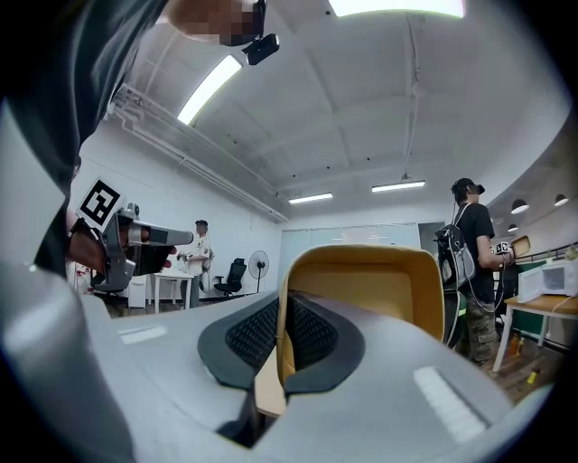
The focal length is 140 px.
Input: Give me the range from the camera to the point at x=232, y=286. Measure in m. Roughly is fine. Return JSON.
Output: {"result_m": 3.0}
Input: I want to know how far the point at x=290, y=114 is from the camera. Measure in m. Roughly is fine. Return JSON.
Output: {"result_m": 2.3}
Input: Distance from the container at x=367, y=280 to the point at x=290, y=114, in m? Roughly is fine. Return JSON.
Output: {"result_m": 3.2}
